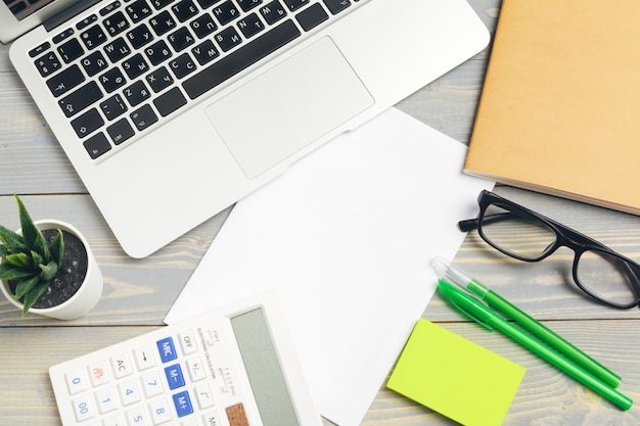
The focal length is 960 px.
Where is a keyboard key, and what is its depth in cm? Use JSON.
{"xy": [240, 59], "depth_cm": 64.3}
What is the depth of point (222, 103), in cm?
64.3
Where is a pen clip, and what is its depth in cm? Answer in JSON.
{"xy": [462, 310], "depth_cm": 65.1}
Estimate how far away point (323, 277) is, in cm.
65.3
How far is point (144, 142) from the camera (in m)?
0.64
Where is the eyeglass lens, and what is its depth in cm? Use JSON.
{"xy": [516, 233], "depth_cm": 66.5}
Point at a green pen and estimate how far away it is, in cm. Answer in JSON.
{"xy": [528, 342], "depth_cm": 64.5}
